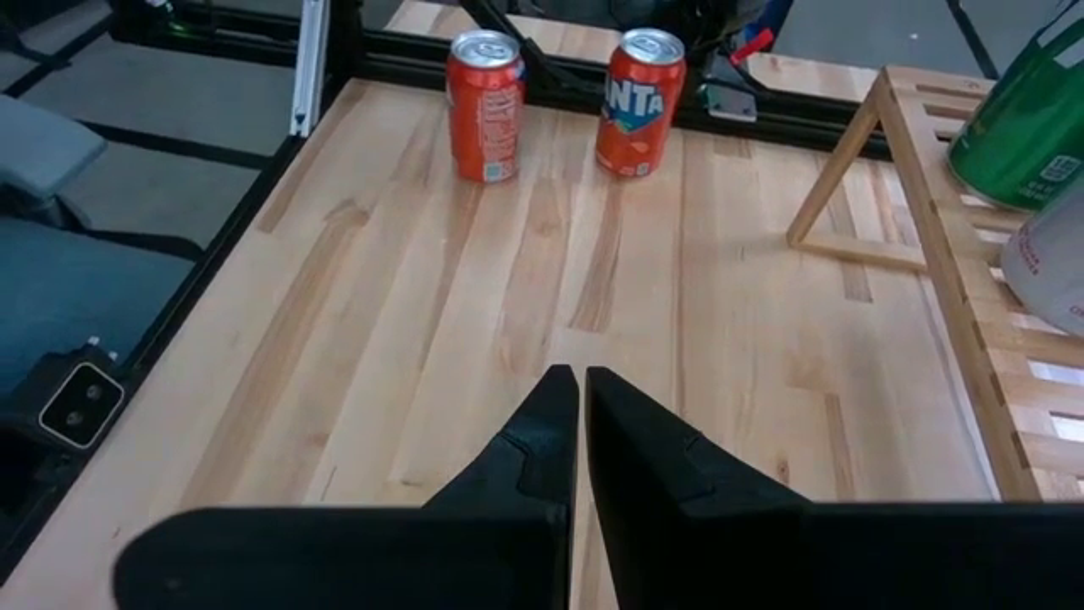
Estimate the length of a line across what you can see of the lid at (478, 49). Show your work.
Actual size ~ 5.3 cm
Opposite edges: (451, 49), (517, 49)
Size in pixels = 517 - 451 = 66 px
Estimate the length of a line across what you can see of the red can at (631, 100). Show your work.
Actual size ~ 6.0 cm
Opposite edges: (606, 94), (673, 111)
Size in pixels = sqrt((673 - 606)**2 + (111 - 94)**2) = 69 px
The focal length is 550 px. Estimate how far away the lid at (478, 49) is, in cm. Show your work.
Distance = focal length * actual size / size in pixels = 550 * 5.3 / 66 = 44.2 cm
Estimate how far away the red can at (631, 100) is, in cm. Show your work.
Distance = focal length * actual size / size in pixels = 550 * 6.0 / 69 = 47.8 cm
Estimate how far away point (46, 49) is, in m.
2.116
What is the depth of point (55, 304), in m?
0.513
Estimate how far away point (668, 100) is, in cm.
47.1
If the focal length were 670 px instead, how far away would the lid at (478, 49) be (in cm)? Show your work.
Distance = focal length * actual size / size in pixels = 670 * 5.3 / 66 = 53.8 cm
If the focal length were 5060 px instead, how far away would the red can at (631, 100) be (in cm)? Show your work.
Distance = focal length * actual size / size in pixels = 5060 * 6.0 / 69 = 440.0 cm
